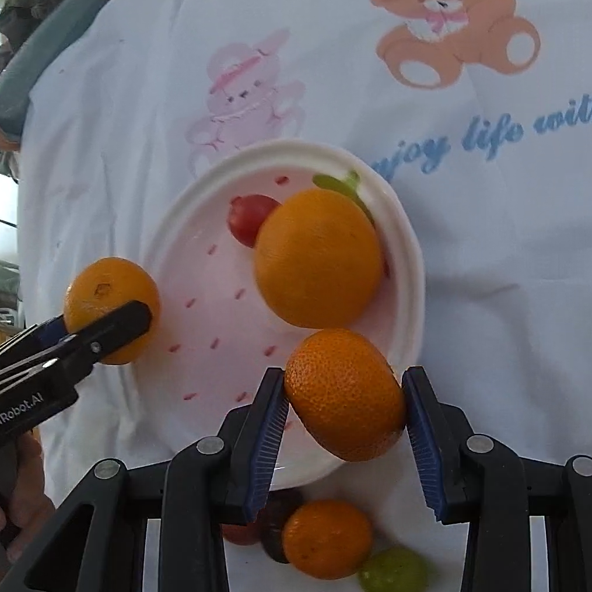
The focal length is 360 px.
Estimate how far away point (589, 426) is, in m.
0.113
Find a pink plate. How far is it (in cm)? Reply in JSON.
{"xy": [218, 339], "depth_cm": 21.8}
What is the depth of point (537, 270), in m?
0.137
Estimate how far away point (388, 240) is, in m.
0.165
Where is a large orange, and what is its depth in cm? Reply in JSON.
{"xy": [328, 536], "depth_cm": 13.1}
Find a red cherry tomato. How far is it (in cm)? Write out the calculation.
Pixel: (247, 215)
Edges: (234, 237), (260, 195)
Apparent span = √((260 − 234)² + (237 − 195)²) = 49 px
Real span ≈ 2.9 cm
Depth = focal length × real span / apparent span = 360 × 2.9 / 49 = 21.3 cm
